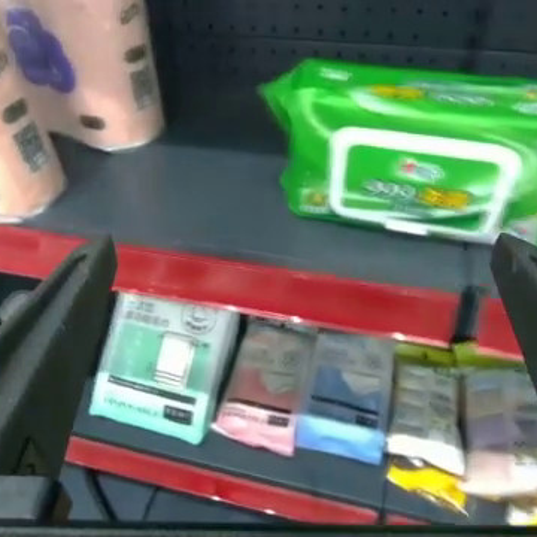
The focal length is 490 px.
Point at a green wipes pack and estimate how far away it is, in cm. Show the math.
Pixel: (437, 154)
Endpoints: (433, 234), (445, 73)
Apparent size = √((445 - 433)² + (234 - 73)²) = 161 px
Actual size ≈ 10.8 cm
Distance from the camera = focal length × actual size / apparent size = 490 × 10.8 / 161 = 32.9 cm
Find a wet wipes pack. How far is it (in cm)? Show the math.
Pixel: (345, 407)
Endpoints: (305, 390), (389, 403)
Apparent size = √((389 - 305)² + (403 - 390)²) = 85 px
Actual size ≈ 11.4 cm
Distance from the camera = focal length × actual size / apparent size = 490 × 11.4 / 85 = 65.7 cm
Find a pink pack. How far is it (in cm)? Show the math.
Pixel: (255, 419)
Endpoints: (232, 378), (298, 395)
Apparent size = √((298 - 232)² + (395 - 378)²) = 68 px
Actual size ≈ 9.9 cm
Distance from the camera = focal length × actual size / apparent size = 490 × 9.9 / 68 = 71.3 cm
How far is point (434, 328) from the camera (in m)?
0.34
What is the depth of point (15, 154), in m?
0.37
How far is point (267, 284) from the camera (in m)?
0.35
